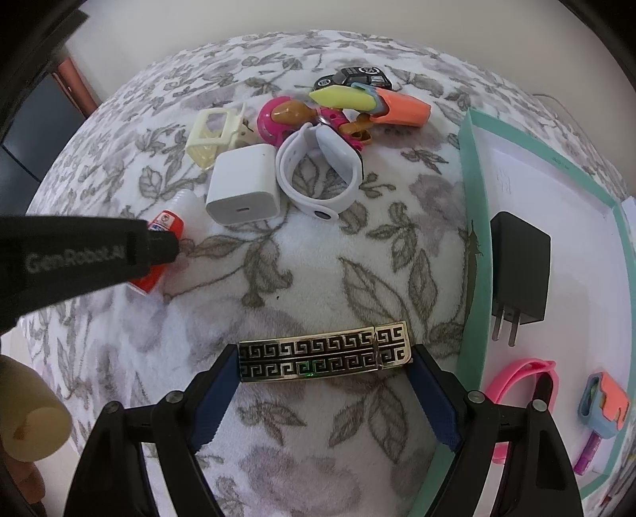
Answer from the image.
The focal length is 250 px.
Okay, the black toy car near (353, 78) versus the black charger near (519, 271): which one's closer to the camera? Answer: It's the black charger.
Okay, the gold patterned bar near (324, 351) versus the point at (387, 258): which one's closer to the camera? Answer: It's the gold patterned bar near (324, 351).
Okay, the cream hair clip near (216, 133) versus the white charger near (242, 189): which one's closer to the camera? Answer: It's the white charger.
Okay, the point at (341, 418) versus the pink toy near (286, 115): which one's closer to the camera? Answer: It's the point at (341, 418).
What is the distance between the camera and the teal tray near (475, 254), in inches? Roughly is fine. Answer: Close to 4 inches.
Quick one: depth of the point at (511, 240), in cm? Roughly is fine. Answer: Approximately 10 centimeters.
